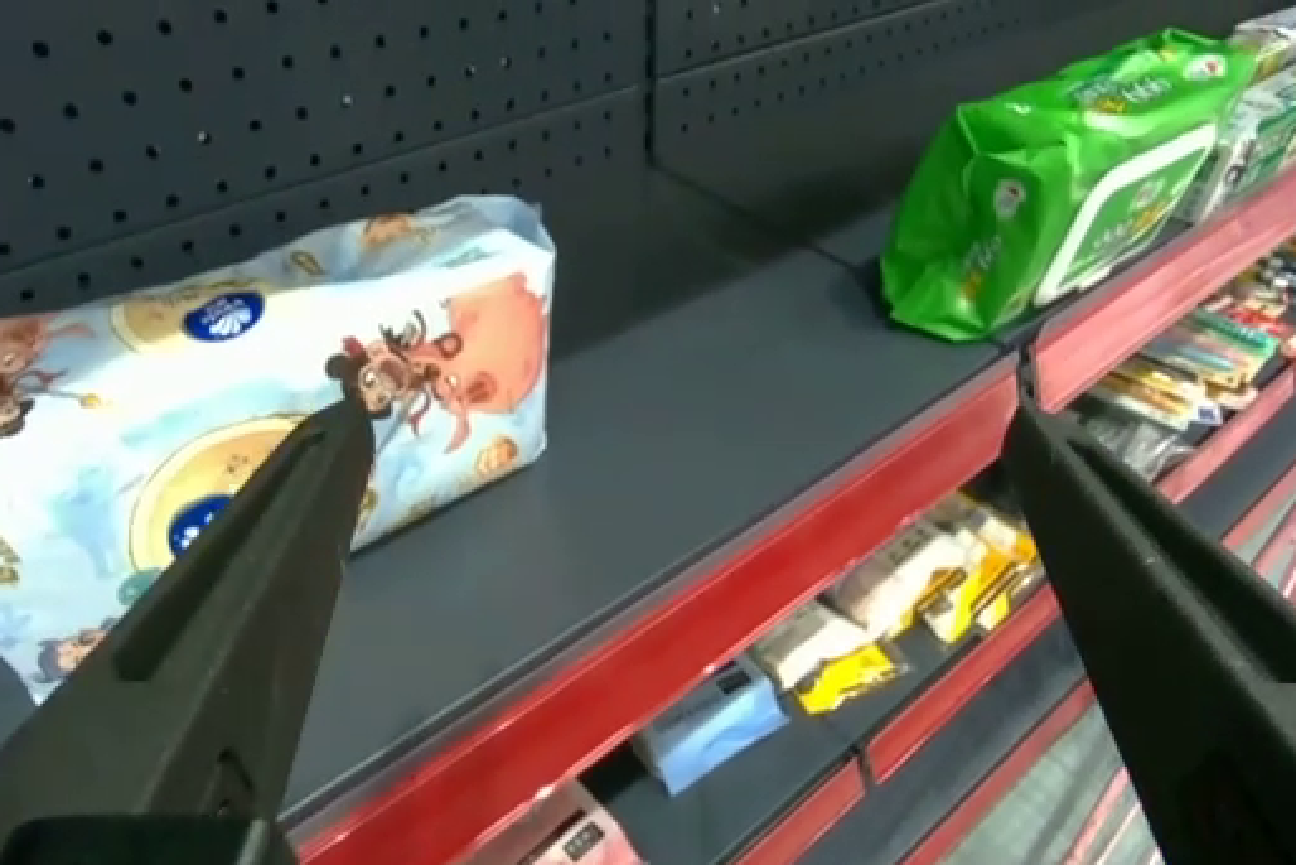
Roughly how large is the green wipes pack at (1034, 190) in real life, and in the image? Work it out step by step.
Physical span ~ 19.9 cm
Edge pixels: (882, 265), (1240, 90)
Span in the image = sqrt((1240 - 882)**2 + (265 - 90)**2) = 398 px
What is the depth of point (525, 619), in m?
0.303
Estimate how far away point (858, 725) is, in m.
0.718
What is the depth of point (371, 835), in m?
0.265
